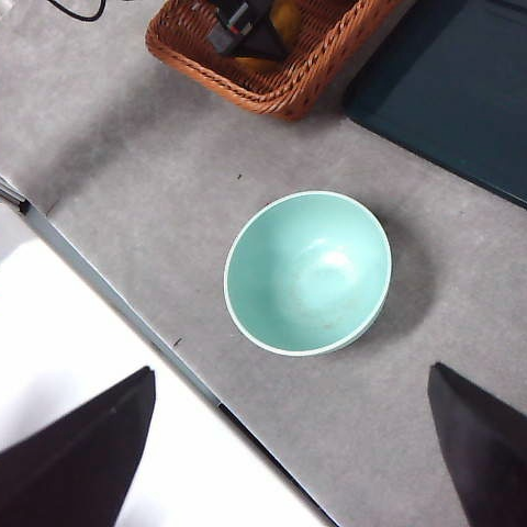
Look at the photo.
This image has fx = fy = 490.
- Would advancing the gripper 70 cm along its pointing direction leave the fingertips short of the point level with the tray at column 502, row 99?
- No
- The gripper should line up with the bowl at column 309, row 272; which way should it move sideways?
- Right
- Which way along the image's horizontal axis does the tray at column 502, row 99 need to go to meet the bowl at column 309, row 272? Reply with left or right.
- Left
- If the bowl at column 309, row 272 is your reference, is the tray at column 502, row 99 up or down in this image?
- Up
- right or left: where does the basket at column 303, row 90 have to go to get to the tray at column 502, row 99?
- Right
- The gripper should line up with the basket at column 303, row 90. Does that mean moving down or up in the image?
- Up
